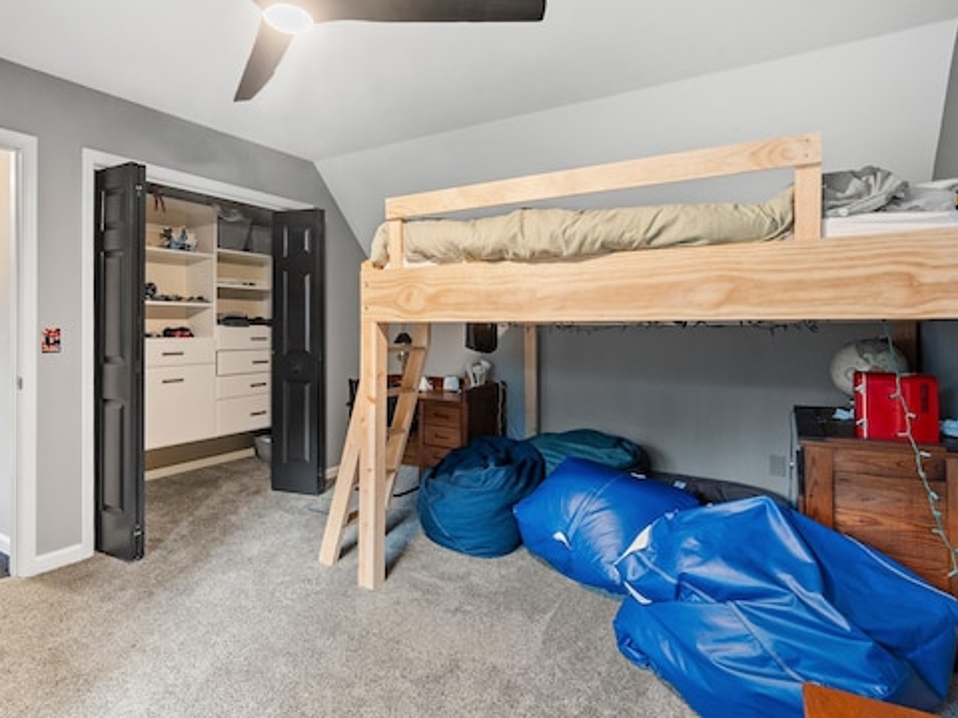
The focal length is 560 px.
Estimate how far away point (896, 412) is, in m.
1.865
